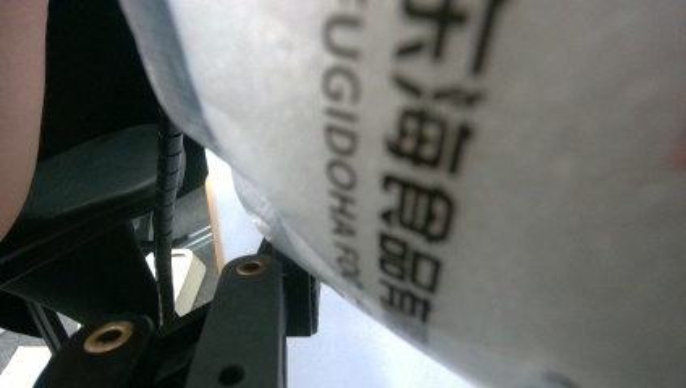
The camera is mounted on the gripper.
Q1. between the spot at pixel (127,364) and the spot at pixel (84,183) which is further from camera
Answer in a sentence.
A1. The spot at pixel (84,183) lies farther out.

Q2. Depth estimate for the spot at pixel (125,71), please. [centimetres] Tell me briefly.
A2. 25.8 centimetres or so.

Q3. Is the gap between the camera and the spot at pixel (18,269) smaller than 10 centimetres? (yes/no)
A3. no

Q4. Give the depth of the spot at pixel (105,178) relative to the camera. [centimetres] Tell me briefly.
A4. Looks like 21.9 centimetres.

